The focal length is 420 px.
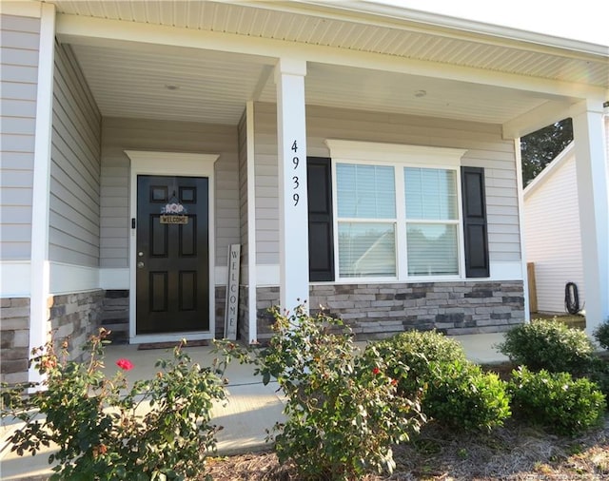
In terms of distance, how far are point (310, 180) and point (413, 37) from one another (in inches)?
75.1

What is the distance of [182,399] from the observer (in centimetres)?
173

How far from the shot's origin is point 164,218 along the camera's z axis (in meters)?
5.07

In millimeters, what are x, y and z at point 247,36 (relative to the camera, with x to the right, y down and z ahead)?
(-450, -1624, 3354)

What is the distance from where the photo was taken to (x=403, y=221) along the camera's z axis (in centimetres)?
522

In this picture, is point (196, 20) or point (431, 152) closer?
point (196, 20)

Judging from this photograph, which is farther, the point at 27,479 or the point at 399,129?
the point at 399,129

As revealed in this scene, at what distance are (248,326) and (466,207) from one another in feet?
10.4

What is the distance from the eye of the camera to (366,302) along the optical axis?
16.4 ft

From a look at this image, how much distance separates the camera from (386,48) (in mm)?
3623

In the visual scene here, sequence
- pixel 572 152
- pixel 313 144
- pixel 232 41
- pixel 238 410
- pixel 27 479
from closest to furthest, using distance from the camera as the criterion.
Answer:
pixel 27 479 → pixel 238 410 → pixel 232 41 → pixel 313 144 → pixel 572 152

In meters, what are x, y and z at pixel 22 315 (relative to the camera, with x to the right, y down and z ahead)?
(-1.85, 0.49, 2.76)

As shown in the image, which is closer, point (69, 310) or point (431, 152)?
point (69, 310)

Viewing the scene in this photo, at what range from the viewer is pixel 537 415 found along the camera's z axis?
260 centimetres

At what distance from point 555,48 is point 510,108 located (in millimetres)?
1463

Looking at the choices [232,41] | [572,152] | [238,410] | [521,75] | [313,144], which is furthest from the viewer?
[572,152]

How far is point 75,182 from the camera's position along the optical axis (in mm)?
3711

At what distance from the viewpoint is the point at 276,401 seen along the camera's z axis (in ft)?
9.37

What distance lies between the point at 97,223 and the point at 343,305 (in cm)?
294

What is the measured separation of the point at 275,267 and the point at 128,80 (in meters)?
2.38

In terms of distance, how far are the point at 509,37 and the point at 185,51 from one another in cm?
270

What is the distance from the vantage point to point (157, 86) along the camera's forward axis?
4.26 meters

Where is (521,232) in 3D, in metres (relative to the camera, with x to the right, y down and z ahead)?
(2.94, -0.11, 5.70)
